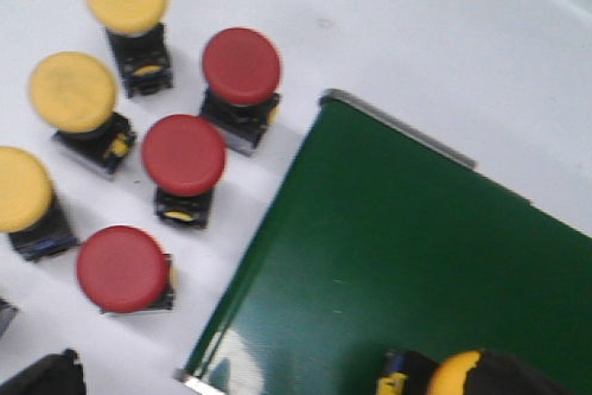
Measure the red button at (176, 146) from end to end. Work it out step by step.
Physical size ~ 3.8 cm
Opposite edges: (154, 125), (214, 184)
Apparent size = sqrt((214 - 154)**2 + (184 - 125)**2) = 84 px
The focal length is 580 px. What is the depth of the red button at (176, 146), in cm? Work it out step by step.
Depth = focal length * physical size / apparent size = 580 * 3.8 / 84 = 26.2 cm
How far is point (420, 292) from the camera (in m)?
0.270
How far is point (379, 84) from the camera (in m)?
0.364
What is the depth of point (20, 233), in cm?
28.1
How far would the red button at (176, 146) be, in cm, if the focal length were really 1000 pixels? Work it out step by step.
Depth = focal length * physical size / apparent size = 1000 * 3.8 / 84 = 45.2 cm
